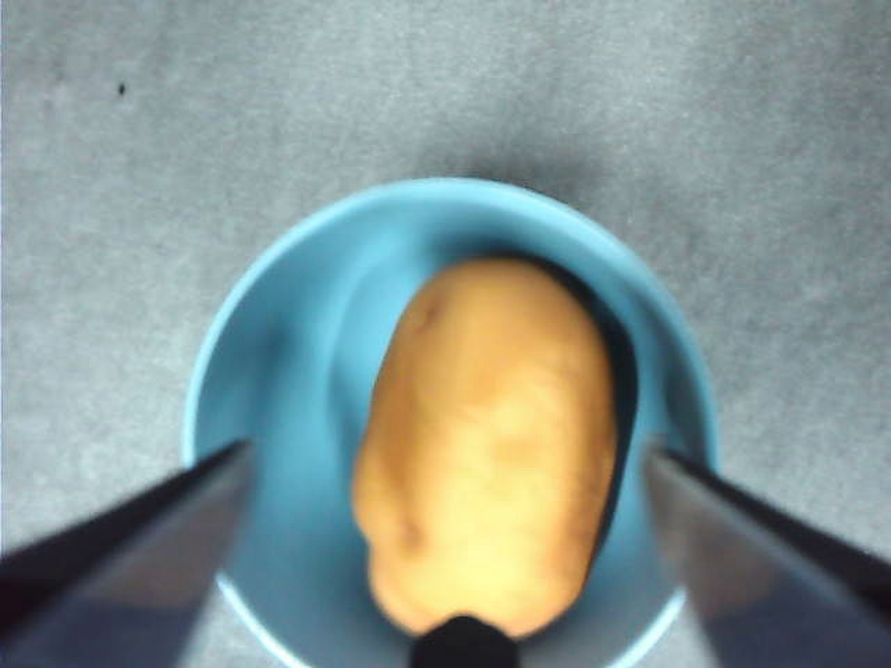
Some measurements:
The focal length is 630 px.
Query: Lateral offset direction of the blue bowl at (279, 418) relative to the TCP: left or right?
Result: From what I can see, left.
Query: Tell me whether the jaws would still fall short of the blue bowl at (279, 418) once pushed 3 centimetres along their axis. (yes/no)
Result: Yes
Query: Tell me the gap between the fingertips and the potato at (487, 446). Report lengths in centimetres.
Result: 0.7 centimetres from the fingertips.
